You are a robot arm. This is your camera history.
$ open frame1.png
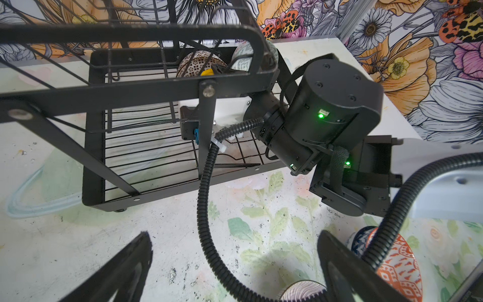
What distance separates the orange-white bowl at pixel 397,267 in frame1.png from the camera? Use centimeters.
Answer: 29.3
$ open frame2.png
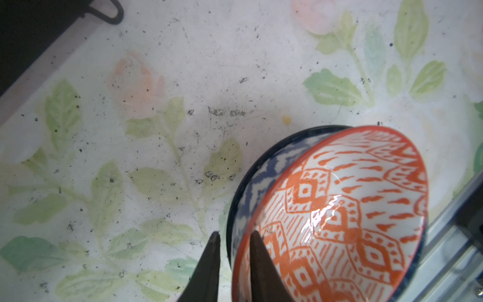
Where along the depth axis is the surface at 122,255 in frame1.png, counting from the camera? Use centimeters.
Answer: 7.4
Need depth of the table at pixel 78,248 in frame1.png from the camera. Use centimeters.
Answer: 25.1
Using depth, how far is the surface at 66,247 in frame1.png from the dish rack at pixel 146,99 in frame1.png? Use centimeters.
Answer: 29.8
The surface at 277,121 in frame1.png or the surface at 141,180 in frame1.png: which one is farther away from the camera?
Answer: surface at 141,180 in frame1.png
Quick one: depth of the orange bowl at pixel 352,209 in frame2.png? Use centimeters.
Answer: 12.3
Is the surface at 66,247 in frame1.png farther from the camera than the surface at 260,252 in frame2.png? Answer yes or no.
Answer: Yes
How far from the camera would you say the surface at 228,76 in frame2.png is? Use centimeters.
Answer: 14.3
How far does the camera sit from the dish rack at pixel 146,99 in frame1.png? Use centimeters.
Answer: 9.8
